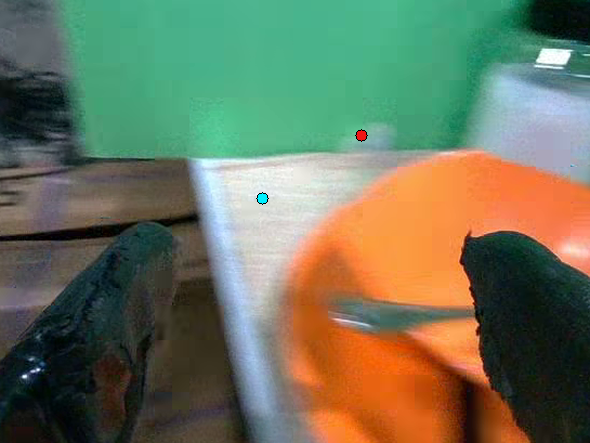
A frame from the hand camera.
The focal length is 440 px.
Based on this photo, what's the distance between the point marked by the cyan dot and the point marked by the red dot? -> 11.3 cm
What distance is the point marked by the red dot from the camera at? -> 38.3 cm
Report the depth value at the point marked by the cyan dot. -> 33.1 cm
